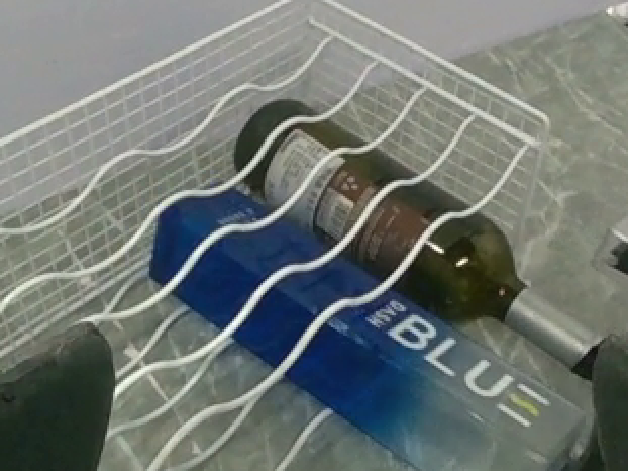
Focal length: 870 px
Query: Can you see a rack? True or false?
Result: True
